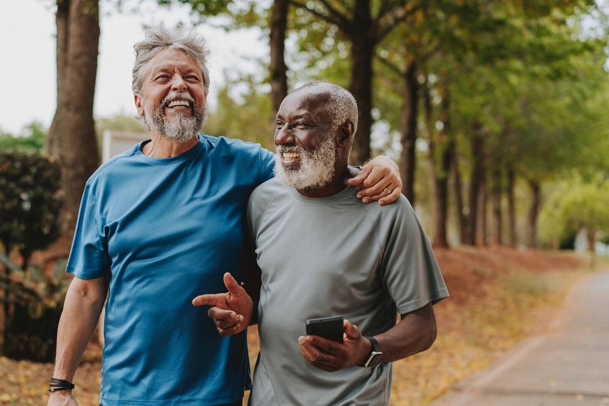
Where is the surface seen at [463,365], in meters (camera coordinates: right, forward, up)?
(2.18, 12.47, -2.22)

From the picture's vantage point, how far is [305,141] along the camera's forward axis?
302cm

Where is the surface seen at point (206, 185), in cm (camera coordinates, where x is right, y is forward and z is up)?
(-35, 329, 6)

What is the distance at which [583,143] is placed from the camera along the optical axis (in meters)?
38.0

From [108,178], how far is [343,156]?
0.89 metres

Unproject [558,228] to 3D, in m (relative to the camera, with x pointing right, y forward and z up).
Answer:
(17.92, 64.91, -1.78)

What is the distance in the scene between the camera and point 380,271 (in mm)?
2994

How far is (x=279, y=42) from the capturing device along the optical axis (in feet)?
46.2

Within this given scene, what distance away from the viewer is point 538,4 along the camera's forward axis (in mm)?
16370

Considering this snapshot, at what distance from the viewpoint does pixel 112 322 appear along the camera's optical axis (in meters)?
3.28

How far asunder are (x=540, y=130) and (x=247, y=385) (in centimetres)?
3633

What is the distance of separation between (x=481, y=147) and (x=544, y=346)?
81.3 feet

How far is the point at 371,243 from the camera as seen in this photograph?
298 cm

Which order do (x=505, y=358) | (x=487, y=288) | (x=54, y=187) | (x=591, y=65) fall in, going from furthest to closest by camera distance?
(x=591, y=65) → (x=487, y=288) → (x=505, y=358) → (x=54, y=187)

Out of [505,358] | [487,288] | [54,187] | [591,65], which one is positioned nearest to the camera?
[54,187]

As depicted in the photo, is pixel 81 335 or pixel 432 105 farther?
pixel 432 105

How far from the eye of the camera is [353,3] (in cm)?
1928

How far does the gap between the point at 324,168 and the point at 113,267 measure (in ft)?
2.86

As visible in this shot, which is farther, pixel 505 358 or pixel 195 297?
pixel 505 358

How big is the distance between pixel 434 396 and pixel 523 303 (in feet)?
43.8

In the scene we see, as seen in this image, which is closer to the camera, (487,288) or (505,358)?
(505,358)

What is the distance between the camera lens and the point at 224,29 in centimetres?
1906

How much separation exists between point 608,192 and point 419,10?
50.3 meters
